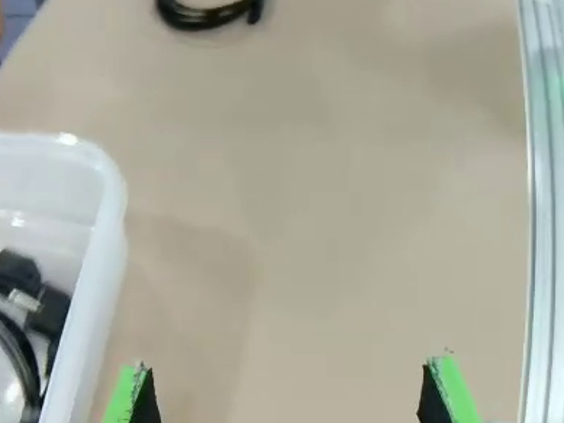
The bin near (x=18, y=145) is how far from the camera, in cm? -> Approximately 36.1 cm
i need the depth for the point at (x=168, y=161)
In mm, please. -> Approximately 486 mm
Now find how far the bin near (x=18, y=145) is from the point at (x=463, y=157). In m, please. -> Approximately 0.401 m
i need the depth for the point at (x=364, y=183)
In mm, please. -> Approximately 480 mm
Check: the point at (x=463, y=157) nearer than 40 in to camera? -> Yes
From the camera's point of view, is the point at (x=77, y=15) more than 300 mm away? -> Yes
